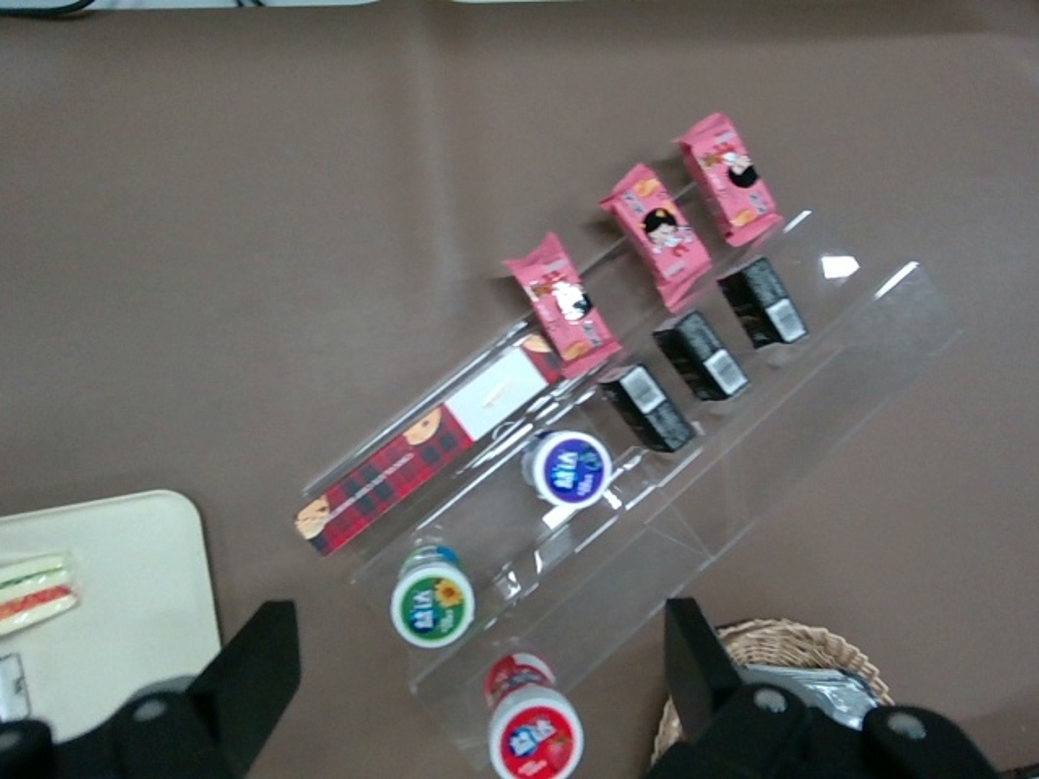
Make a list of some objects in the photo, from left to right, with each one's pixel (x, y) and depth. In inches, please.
1. white tray: [145, 615]; 21.7 in
2. red plaid cookie box: [437, 438]; 19.2 in
3. pink snack packet: [552, 284]; 21.8 in
4. small black box: [635, 393]; 18.7 in
5. pink snack packet: [642, 206]; 22.4 in
6. small black box: [689, 341]; 19.1 in
7. pink snack packet: [716, 158]; 23.0 in
8. small black box: [755, 292]; 19.6 in
9. wicker basket: [786, 643]; 23.5 in

